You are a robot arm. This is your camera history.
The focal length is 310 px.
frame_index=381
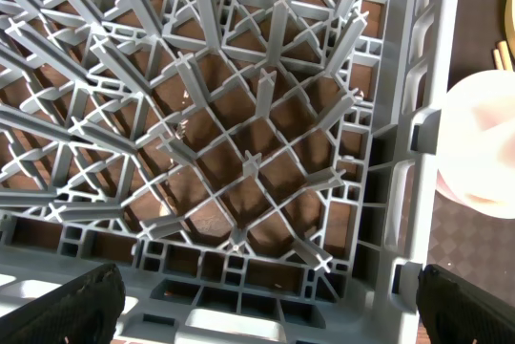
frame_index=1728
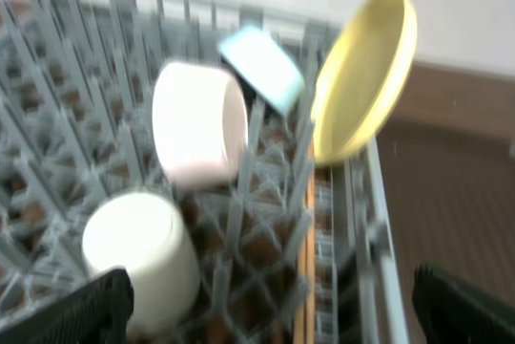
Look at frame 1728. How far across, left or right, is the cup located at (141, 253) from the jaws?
left: 0.071 meters
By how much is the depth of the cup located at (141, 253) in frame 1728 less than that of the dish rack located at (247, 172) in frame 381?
0.080 meters
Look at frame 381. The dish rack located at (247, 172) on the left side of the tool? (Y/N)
Y
